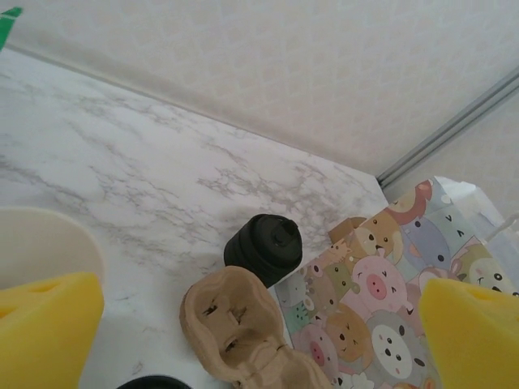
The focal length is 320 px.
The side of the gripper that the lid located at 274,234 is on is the right.
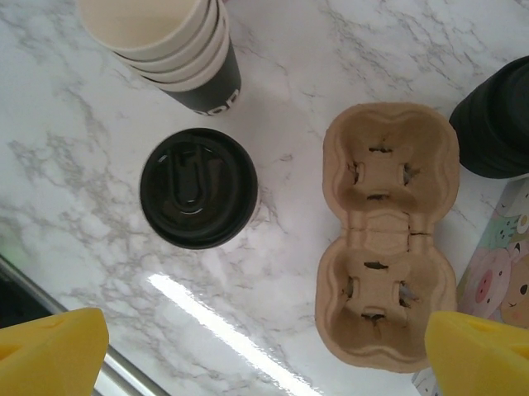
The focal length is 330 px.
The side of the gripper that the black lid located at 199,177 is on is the left.
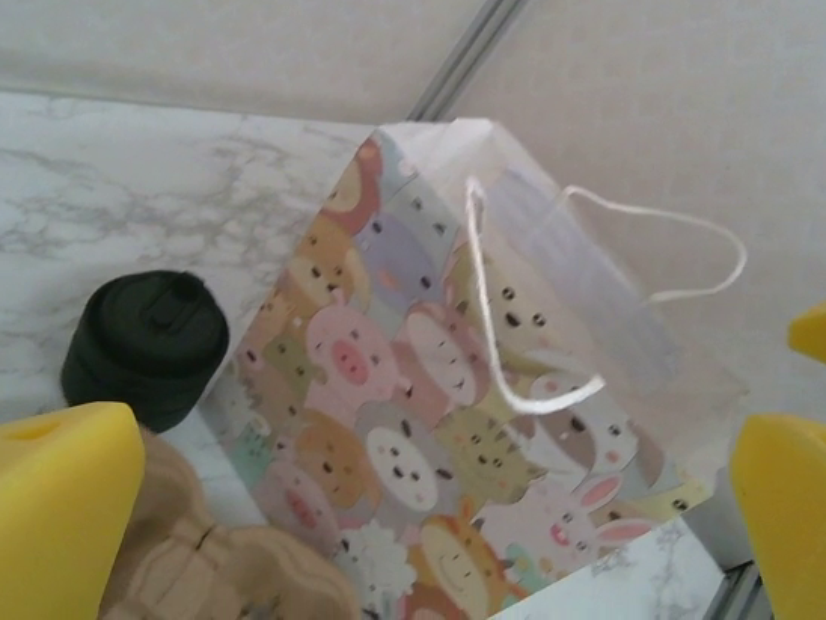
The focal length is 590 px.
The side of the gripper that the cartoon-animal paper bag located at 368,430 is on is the left.
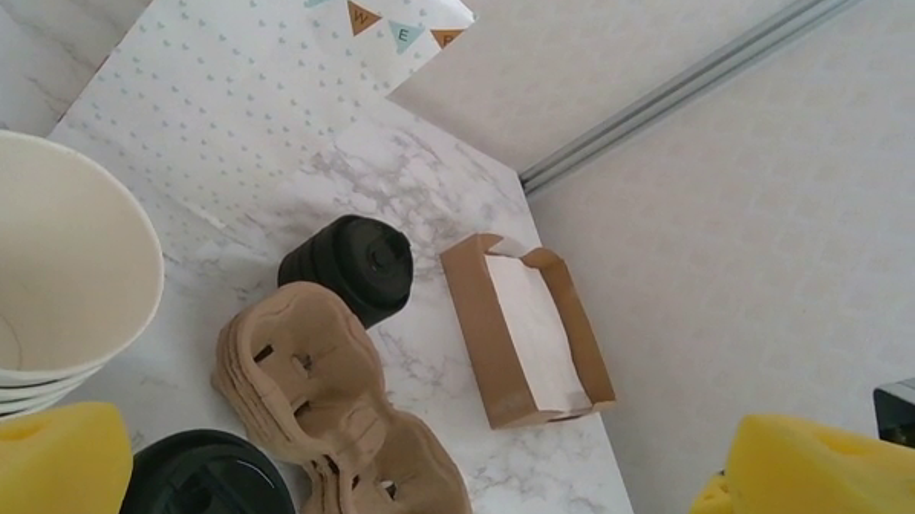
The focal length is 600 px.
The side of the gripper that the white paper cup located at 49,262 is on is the left.
